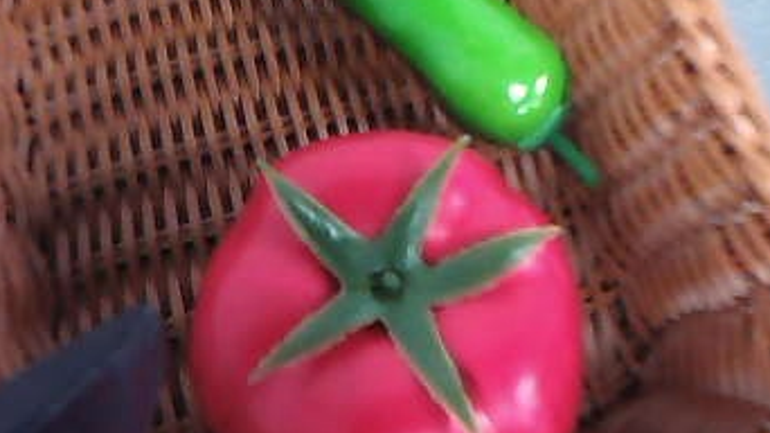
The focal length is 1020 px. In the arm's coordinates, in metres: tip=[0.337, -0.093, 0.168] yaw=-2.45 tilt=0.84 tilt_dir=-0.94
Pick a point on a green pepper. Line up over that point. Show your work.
Green pepper: pixel (498, 73)
Going straight down, the gripper lands at: (484, 417)
Error right in the image: about 0.005 m
Error up in the image: about 0.084 m
Image right, in the arm's axes = (cos(yaw), sin(yaw)) = (cos(-2.45), sin(-2.45)) = (-0.770, -0.638)
Image up, in the arm's axes = (-sin(yaw), cos(yaw)) = (0.638, -0.770)
Move = error right * image right + error up * image up = 0.005 * (-0.770, -0.638) + 0.084 * (0.638, -0.770) = (0.050, -0.068) m
Target = tip + move = (0.337, -0.093) + (0.050, -0.068) = (0.387, -0.161) m
Distance to move = sqrt(0.050^2 + (-0.068)^2) = 0.084 m
Lined up to begin with (within 0.02 m)? 0.084 >= 0.02, so no
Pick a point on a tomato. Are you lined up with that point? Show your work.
Tomato: pixel (334, 395)
Going straight down, the gripper lands at: (484, 417)
Error right in the image: about -0.027 m
Error up in the image: about 0.004 m
Image right, in the arm's axes = (cos(yaw), sin(yaw)) = (cos(-2.45), sin(-2.45)) = (-0.770, -0.638)
Image up, in the arm's axes = (-sin(yaw), cos(yaw)) = (0.638, -0.770)
Move = error right * image right + error up * image up = -0.027 * (-0.770, -0.638) + 0.004 * (0.638, -0.770) = (0.023, 0.014) m
Target = tip + move = (0.337, -0.093) + (0.023, 0.014) = (0.360, -0.079) m
Distance to move = sqrt(0.023^2 + 0.014^2) = 0.027 m
Lined up (within 0.02 m)? 0.027 >= 0.02, so no
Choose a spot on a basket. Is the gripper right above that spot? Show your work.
Basket: pixel (23, 118)
Going straight down, the gripper lands at: (484, 417)
Error right in the image: about -0.114 m
Error up in the image: about 0.082 m
Image right, in the arm's axes = (cos(yaw), sin(yaw)) = (cos(-2.45), sin(-2.45)) = (-0.770, -0.638)
Image up, in the arm's axes = (-sin(yaw), cos(yaw)) = (0.638, -0.770)
Move = error right * image right + error up * image up = -0.114 * (-0.770, -0.638) + 0.082 * (0.638, -0.770) = (0.140, 0.010) m
Target = tip + move = (0.337, -0.093) + (0.140, 0.010) = (0.477, -0.083) m
Distance to move = sqrt(0.140^2 + 0.010^2) = 0.140 m
Lined up (within 0.02 m)? 0.140 >= 0.02, so no
